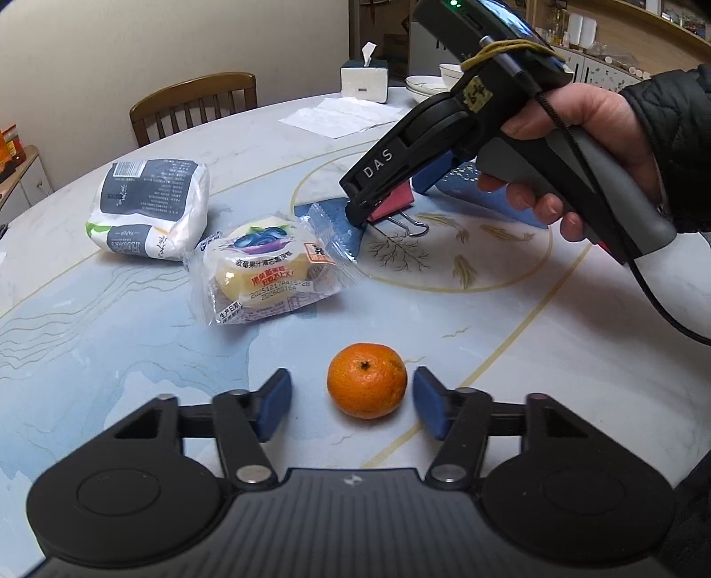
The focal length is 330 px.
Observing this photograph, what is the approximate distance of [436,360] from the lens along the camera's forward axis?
0.584ft

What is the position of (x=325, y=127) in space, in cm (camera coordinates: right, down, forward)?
(-3.8, -24.7, 44.3)

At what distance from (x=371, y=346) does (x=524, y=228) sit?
8.12 inches

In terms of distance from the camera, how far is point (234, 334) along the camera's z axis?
192 millimetres

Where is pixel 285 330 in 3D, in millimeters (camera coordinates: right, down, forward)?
(-39, 20, 194)

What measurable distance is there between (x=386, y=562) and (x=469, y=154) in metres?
0.187

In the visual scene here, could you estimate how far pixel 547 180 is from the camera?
151mm

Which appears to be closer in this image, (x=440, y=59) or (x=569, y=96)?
(x=569, y=96)

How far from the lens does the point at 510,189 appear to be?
0.571 ft

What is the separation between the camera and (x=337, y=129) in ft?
1.433

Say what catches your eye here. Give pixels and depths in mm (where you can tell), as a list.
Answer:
- clip (393, 206)
- white tissue pack (149, 209): 238 mm
- orange mandarin (367, 381): 139 mm
- wrapped blueberry cake (267, 267): 176 mm

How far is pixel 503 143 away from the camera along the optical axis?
154mm

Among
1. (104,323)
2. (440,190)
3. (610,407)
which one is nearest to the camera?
(610,407)

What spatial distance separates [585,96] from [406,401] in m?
0.183

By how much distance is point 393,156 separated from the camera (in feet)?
0.548

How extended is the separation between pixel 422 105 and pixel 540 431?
0.501 ft

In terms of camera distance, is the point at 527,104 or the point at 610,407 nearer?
the point at 527,104

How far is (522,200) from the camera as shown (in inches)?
6.69
